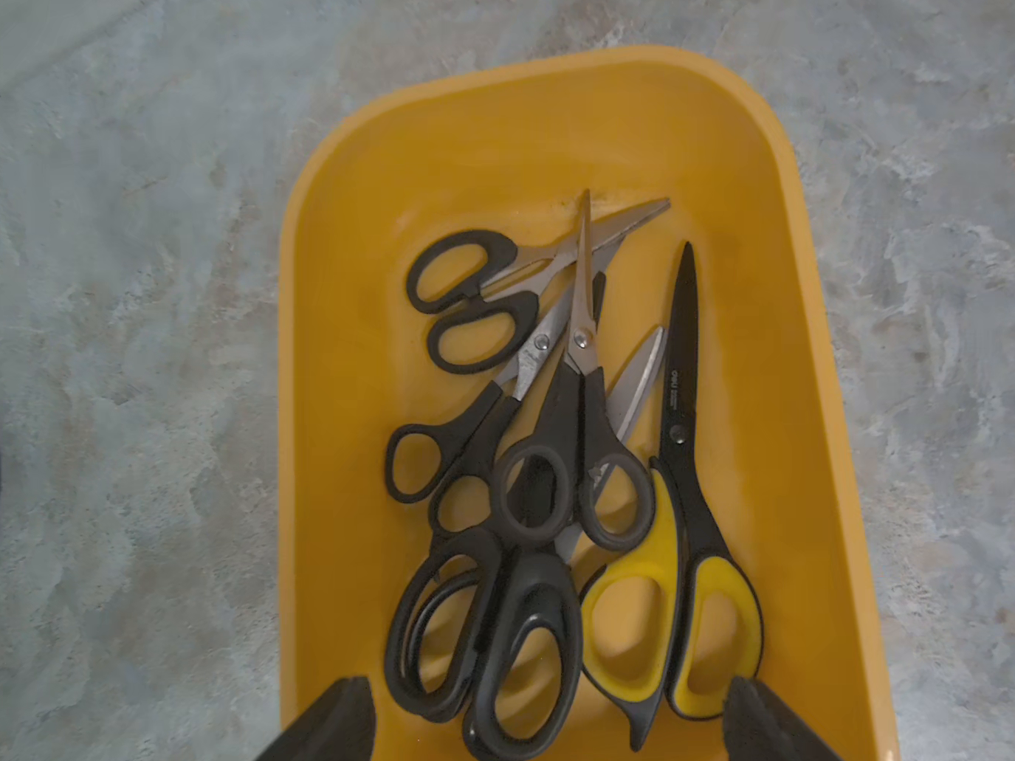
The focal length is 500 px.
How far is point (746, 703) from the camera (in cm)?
8.2
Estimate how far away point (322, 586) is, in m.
0.157
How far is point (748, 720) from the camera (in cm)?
8.0
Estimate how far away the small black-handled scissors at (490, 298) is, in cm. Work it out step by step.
True size: about 5.4 cm
Endpoints: (488, 368), (493, 231)
Apparent size = sqrt((493 - 488)^2 + (368 - 231)^2) = 137 px
Distance from the camera = focal length * true size / apparent size = 500 * 5.4 / 137 = 19.7 cm
